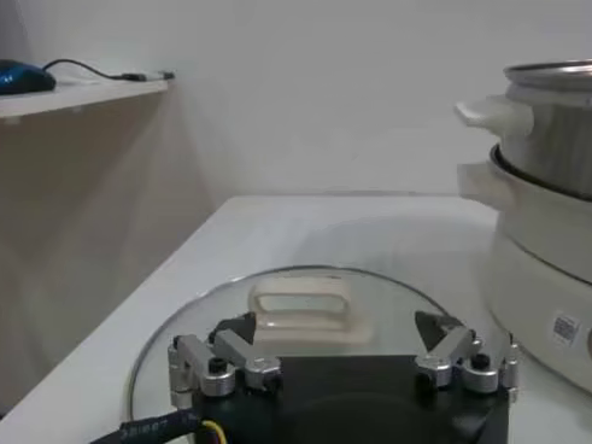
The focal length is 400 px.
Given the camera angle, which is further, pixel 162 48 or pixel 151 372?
pixel 162 48

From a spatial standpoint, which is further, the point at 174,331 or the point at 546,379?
the point at 174,331

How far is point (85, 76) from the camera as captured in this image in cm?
67.7

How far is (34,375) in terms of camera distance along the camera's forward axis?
3.578 ft

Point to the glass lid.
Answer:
(289,316)

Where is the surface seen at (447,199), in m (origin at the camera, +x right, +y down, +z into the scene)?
(0.255, -0.037, 0.651)

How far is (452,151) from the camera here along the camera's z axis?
0.65 meters

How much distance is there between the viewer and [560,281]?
10.56 inches

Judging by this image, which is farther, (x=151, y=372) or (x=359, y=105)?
(x=359, y=105)

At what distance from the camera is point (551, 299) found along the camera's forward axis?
0.908 ft

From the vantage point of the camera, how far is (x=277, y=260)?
20.00 inches

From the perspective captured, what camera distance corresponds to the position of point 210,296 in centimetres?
44.1

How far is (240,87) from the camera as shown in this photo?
2.231ft

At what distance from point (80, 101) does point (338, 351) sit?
1.439ft

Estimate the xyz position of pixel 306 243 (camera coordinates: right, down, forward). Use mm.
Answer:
(15, 29, 545)

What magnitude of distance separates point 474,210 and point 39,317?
40.07 inches

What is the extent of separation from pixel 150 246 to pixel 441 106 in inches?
24.66

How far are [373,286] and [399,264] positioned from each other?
0.07 meters
